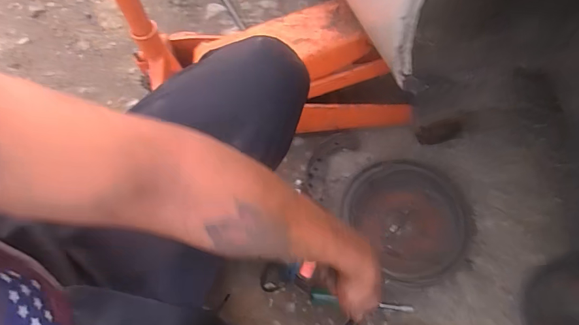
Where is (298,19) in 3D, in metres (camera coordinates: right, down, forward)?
(0.016, -0.255, 0.693)

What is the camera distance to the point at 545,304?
0.40 m

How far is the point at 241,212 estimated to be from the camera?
0.30 metres

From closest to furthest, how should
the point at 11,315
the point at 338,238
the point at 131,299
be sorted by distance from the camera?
1. the point at 11,315
2. the point at 131,299
3. the point at 338,238

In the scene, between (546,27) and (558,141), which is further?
(558,141)

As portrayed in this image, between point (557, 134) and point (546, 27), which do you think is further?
point (557, 134)

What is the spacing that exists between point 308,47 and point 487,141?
0.44 meters

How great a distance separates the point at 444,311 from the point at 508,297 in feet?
0.40

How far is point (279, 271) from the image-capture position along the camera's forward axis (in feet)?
2.27

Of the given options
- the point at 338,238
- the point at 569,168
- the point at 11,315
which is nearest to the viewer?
the point at 11,315

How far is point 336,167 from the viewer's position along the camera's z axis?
2.655ft

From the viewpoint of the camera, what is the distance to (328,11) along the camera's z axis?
0.68 meters

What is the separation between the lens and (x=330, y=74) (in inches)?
27.04

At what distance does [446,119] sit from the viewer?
0.75 meters

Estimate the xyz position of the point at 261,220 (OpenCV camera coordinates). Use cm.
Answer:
(-2.3, 4.6, 30.9)

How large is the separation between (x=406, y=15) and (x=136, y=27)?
0.45 m

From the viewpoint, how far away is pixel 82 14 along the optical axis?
1002 mm

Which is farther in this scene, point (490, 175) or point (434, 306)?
point (490, 175)

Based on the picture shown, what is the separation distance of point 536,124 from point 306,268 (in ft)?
1.92

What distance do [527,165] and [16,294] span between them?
853 mm

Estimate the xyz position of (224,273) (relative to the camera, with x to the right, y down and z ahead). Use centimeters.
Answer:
(-11.8, 20.1, 70.3)

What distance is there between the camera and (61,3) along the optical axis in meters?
1.02

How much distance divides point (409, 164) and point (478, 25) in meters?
0.32
